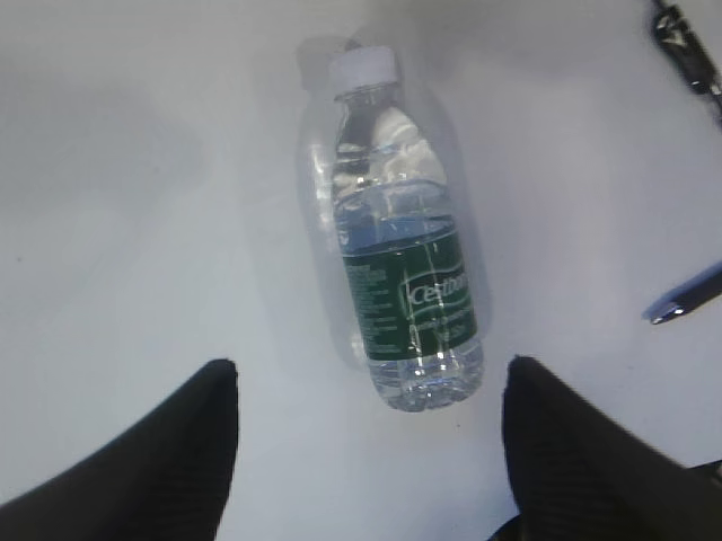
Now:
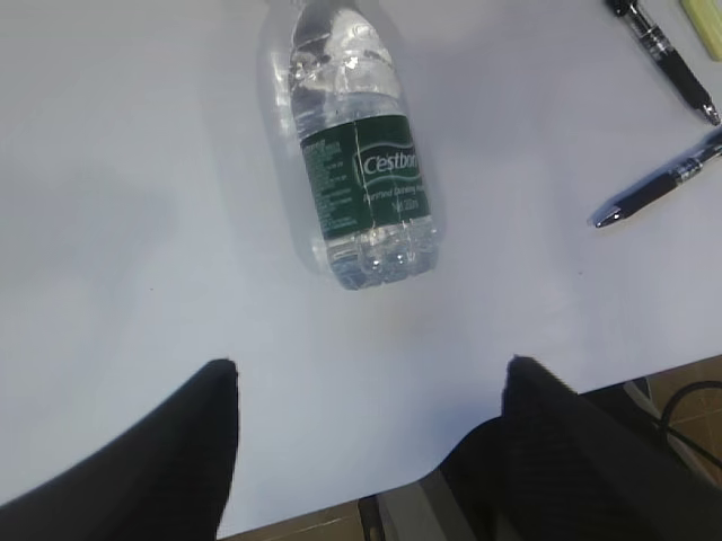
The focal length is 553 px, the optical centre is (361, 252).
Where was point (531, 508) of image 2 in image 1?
on the gripper
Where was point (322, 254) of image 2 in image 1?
[361, 351]
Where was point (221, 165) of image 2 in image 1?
[260, 261]
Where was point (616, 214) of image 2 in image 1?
[676, 310]
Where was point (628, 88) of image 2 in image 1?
[697, 175]
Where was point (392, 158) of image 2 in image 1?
[440, 286]
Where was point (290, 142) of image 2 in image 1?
[330, 238]
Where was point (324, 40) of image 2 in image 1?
[370, 160]
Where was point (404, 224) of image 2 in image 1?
[451, 353]
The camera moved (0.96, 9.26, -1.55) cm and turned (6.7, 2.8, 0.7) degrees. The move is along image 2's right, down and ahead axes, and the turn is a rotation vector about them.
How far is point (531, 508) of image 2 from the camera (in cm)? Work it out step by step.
In image 1: it moves with the camera, so can't triangulate
Estimated depth ≈ 10.3 cm
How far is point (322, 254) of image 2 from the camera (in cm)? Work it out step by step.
In image 1: (361, 351)
Lens distortion: small
Corrected for the turn = (361, 351) rotated by (-6.7, -2.8, -0.7) degrees = (335, 420)
Shift in y = 420 − 254 = 166 px
Pixels from centre = 420 − 252 = 168 px
Depth = (focal length × move down − pixels from centre × move ahead) / shift = (553 × 9.26 − 168 × (-1.55)) / 166 = (5120.78 − (-260.4)) / 166 = 5381.18 / 166 = 32.4 cm
